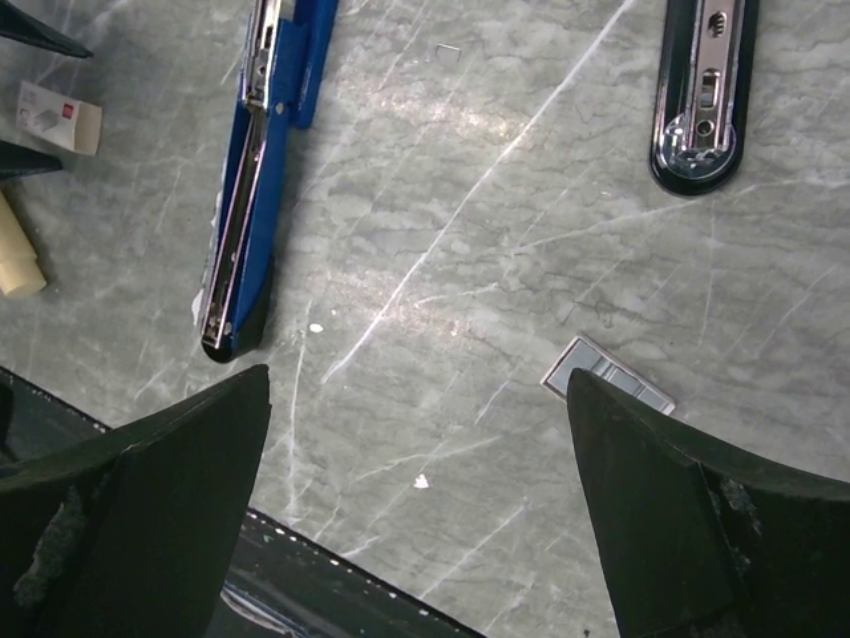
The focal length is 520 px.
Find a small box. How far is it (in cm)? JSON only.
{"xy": [63, 120], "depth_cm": 32.2}
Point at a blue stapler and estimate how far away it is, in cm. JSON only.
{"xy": [284, 49], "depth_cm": 25.7}
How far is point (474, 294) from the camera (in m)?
0.270
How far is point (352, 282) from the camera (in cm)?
29.2
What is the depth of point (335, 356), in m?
0.303
